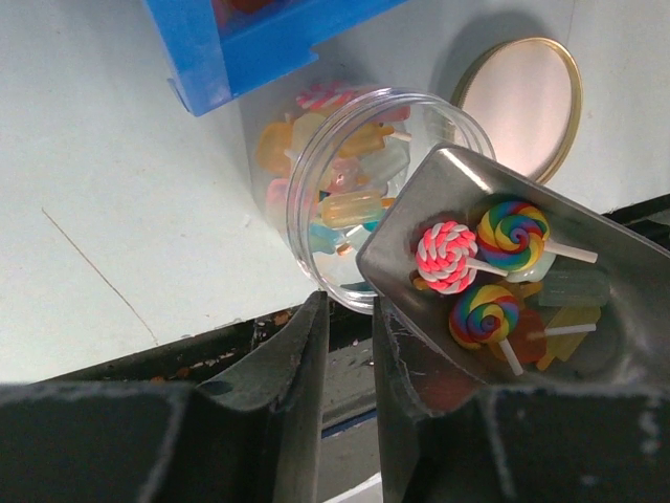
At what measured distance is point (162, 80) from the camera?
17.1 cm

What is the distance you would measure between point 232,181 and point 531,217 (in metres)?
0.12

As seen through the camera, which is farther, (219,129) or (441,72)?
(441,72)

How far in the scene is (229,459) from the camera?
5.5 cm

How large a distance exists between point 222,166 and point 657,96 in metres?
0.28

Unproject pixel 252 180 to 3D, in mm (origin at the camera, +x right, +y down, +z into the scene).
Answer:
(-36, -31, 199)

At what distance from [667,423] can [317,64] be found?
18.6 cm

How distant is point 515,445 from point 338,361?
22.5 cm

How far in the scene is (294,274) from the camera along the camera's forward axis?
226 millimetres

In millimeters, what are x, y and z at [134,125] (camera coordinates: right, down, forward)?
(-76, -48, 173)

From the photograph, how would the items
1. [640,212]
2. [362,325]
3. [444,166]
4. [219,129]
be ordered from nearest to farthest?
[444,166] → [219,129] → [362,325] → [640,212]

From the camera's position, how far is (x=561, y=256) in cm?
17.6

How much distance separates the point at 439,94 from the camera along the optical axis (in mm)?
219

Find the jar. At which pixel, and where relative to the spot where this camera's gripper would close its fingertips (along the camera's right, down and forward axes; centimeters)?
(302, 199), offset (-1.5, -3.6, 0.7)

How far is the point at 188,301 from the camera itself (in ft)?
0.69

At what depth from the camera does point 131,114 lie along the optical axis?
171mm

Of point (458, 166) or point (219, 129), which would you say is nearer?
point (458, 166)

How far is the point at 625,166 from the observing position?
29.5cm
